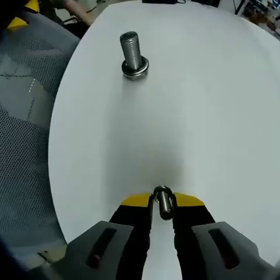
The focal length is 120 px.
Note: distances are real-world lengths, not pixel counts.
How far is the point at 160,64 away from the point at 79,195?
22.3 centimetres

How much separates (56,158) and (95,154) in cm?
7.5

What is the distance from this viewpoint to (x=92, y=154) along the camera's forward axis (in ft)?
0.50

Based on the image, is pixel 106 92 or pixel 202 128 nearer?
pixel 202 128

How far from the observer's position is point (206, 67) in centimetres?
14.9

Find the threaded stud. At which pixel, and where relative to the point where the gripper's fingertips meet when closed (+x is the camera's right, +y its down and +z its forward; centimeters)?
(130, 51), offset (-4.4, -15.4, -1.2)

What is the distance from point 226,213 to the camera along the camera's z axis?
0.388ft

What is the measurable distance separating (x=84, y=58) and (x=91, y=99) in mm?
106

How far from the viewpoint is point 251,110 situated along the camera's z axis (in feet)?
0.43

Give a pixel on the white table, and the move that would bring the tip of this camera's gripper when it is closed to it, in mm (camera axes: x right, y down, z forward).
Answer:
[224, 116], offset (84, -87, 11)

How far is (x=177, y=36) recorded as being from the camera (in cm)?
16.5

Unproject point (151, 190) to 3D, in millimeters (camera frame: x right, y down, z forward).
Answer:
(13, 61, 137)

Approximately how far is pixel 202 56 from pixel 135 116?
15.6cm

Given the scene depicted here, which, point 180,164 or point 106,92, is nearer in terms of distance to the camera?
point 180,164

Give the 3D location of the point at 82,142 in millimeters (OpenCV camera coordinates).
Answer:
(-79, 3, 157)

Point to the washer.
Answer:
(162, 188)

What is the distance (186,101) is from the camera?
14.6 centimetres

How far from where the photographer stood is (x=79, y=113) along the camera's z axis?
16.3cm

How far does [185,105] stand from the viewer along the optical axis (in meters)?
0.14
